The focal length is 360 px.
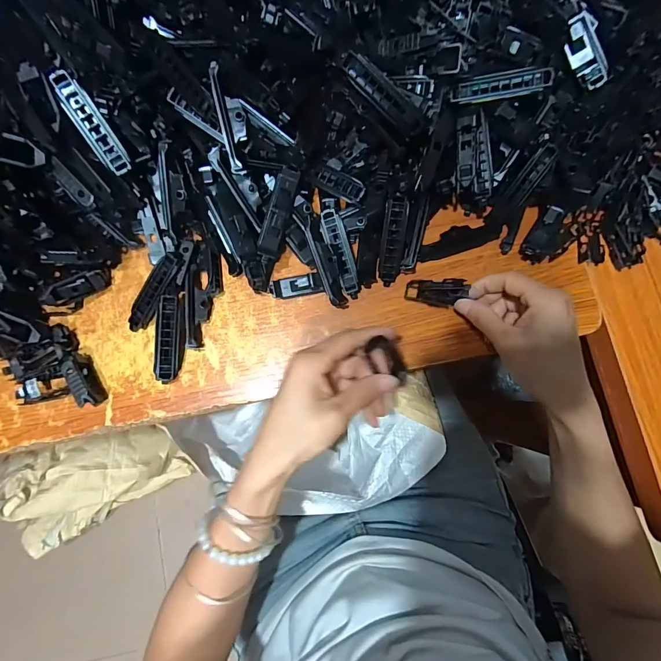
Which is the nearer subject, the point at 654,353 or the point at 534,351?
the point at 534,351

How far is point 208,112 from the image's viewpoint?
0.28m

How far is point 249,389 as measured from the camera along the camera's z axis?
0.33 meters

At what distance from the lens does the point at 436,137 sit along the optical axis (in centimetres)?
29.6

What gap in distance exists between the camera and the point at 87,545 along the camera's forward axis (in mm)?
871

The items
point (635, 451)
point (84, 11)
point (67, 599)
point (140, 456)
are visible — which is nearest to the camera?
point (84, 11)

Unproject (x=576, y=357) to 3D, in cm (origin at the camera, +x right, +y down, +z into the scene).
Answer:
(17.5, 2.0, 25.7)

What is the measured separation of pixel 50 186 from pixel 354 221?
0.26 metres

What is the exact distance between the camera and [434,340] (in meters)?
0.33

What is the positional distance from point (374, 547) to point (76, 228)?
40.0 cm

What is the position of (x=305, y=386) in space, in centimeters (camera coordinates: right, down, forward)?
(-1.7, 3.8, 24.6)

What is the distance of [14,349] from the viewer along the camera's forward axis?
1.025 feet

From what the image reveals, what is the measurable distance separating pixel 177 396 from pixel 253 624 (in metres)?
0.24

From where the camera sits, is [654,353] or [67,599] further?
[67,599]

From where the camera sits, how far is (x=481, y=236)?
33.8 centimetres

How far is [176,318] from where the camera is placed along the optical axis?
0.32 metres

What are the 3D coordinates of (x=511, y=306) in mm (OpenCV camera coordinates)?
(155, -21, 309)

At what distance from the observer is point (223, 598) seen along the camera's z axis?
10.74 inches

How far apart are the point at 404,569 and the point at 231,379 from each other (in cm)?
22.4

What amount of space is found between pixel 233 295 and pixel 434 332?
0.19 metres

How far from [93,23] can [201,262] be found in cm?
18.4

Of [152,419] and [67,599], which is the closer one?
[152,419]

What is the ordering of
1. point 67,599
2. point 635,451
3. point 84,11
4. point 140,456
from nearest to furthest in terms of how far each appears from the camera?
point 84,11 → point 635,451 → point 140,456 → point 67,599
